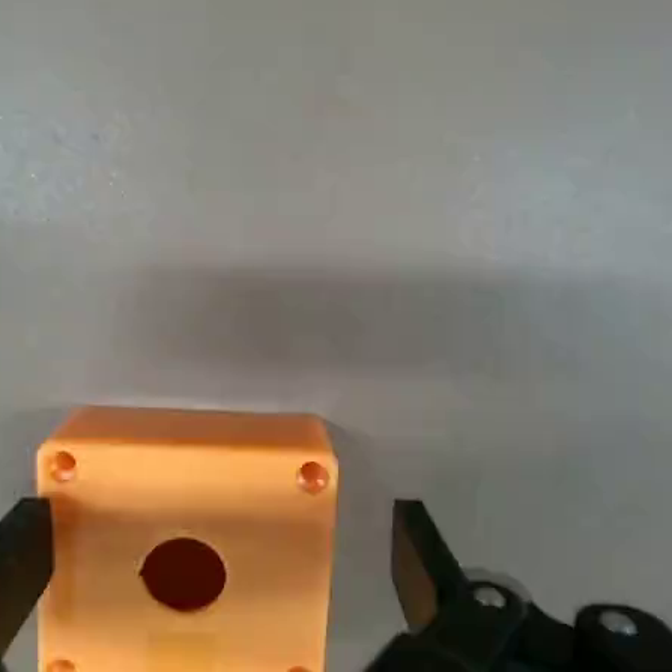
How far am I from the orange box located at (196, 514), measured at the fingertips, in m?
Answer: 0.010 m
